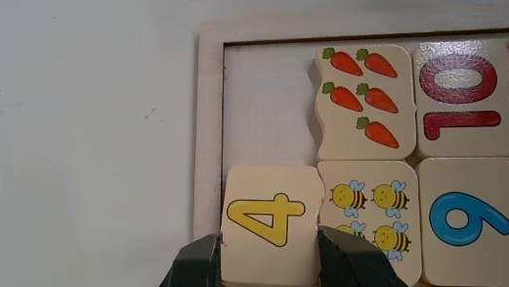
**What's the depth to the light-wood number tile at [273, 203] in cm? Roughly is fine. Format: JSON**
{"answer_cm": 11}

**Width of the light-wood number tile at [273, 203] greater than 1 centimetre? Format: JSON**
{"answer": true}

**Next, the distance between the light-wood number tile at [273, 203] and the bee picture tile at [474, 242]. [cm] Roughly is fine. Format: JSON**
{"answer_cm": 6}

